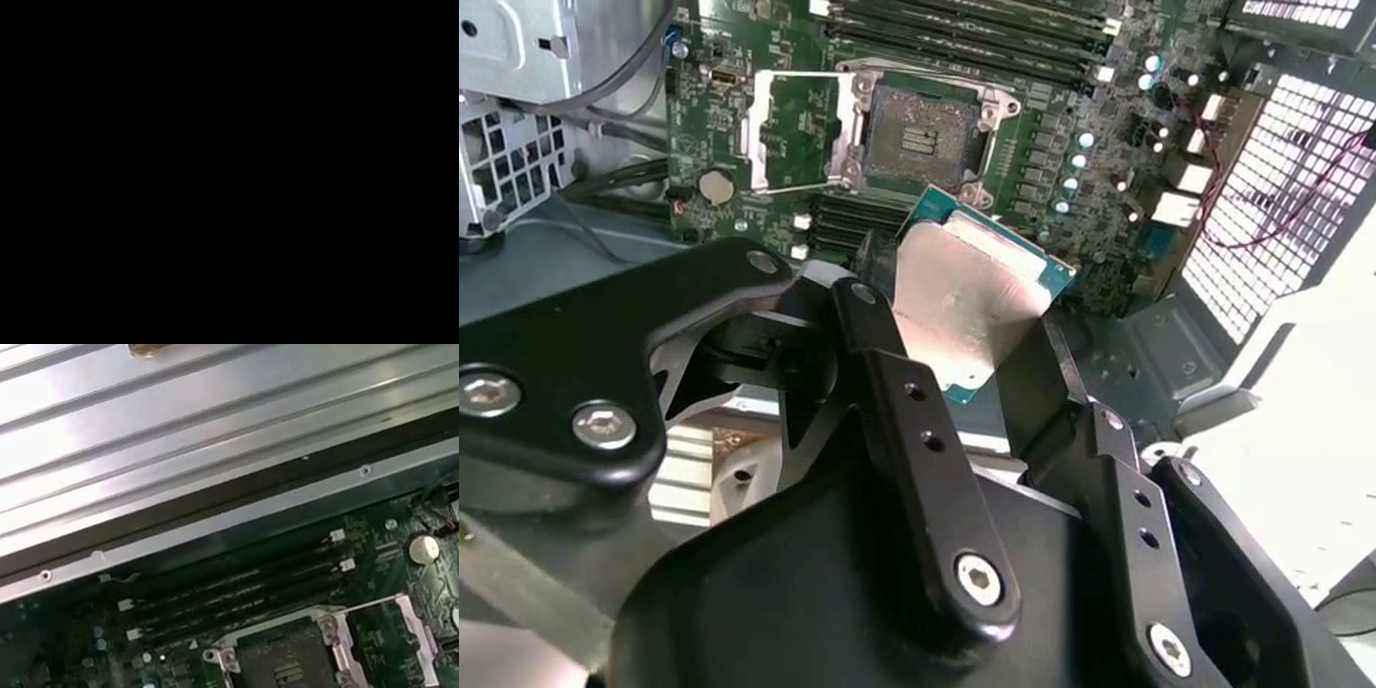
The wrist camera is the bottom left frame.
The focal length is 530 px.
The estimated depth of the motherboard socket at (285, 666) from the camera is 35 cm.
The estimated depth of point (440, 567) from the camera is 35 cm.
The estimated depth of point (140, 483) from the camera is 40 cm.
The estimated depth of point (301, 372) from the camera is 40 cm.
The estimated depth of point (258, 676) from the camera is 35 cm.
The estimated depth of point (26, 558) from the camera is 22 cm.
